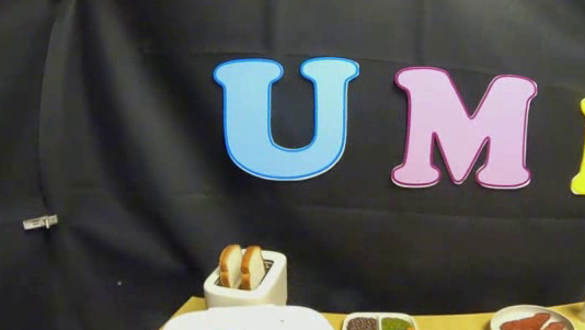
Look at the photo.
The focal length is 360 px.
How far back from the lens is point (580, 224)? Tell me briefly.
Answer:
Approximately 70.1 cm.
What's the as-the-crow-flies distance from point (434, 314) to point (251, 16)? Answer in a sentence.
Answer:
It's about 95.0 cm.
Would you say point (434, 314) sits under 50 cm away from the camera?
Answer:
no
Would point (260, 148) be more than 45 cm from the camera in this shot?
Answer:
yes
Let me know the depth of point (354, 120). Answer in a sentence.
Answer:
It's 76.4 cm away.
